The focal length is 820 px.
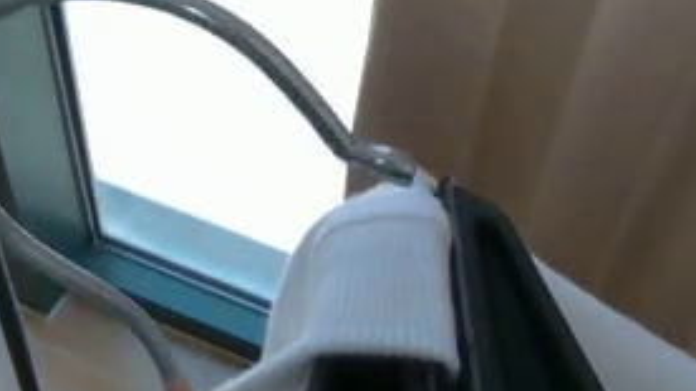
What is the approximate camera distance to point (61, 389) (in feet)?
4.708

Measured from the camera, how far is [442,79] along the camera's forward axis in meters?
0.800

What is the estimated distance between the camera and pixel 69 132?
151.1 cm

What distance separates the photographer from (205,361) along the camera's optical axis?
149.8 centimetres

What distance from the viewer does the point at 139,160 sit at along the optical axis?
156.3 cm

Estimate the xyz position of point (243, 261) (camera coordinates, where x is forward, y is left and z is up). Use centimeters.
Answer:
(157.4, 20.1, -12.9)

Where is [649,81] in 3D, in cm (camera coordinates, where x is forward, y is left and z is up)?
(69.4, -25.8, 9.6)

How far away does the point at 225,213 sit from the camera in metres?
1.562

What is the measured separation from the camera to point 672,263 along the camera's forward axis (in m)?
0.804

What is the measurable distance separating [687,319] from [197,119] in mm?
885

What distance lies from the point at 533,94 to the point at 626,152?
0.105m

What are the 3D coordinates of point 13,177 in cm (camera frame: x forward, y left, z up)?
(140.7, 57.3, 2.9)

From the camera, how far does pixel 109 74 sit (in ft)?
4.694

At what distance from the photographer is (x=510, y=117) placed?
31.16 inches
